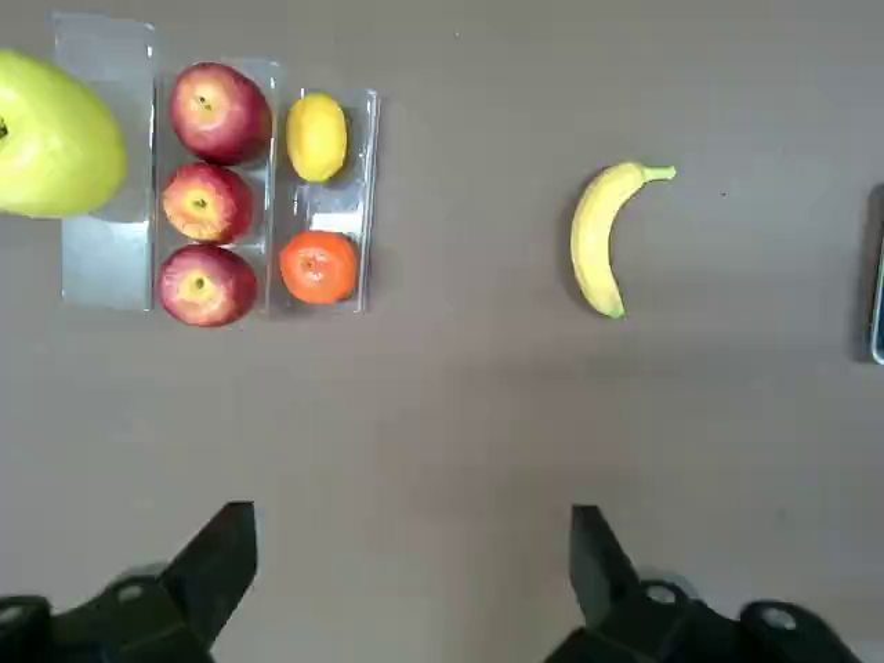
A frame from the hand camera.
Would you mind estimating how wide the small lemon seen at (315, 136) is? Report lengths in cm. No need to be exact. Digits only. 6
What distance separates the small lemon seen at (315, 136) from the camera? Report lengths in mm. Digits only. 510
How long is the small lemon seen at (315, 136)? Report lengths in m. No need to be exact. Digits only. 0.08
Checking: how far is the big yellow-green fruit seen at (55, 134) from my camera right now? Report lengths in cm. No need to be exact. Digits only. 37
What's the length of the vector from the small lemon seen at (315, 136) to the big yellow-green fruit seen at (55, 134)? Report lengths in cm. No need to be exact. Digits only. 21
